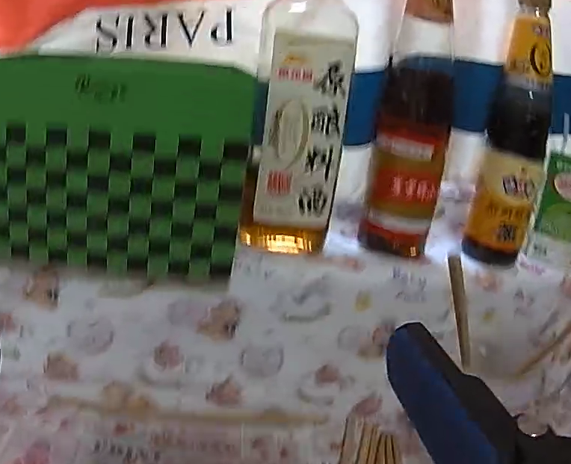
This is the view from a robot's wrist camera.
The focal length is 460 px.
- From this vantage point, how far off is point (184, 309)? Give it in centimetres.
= 32.0
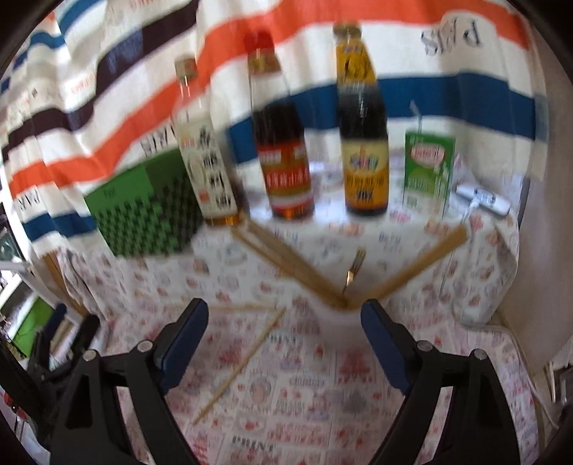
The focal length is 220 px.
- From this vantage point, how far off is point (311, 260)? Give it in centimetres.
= 29.2
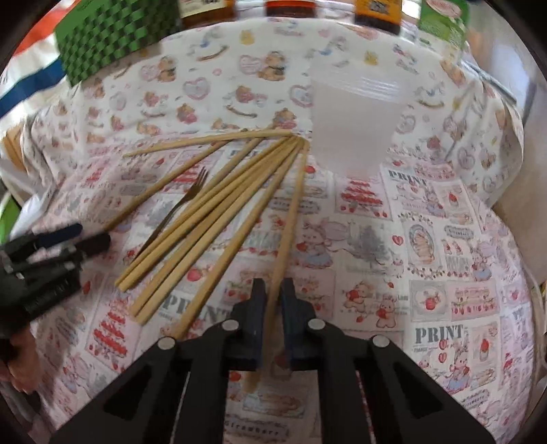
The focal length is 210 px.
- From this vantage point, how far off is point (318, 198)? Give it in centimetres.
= 17.5
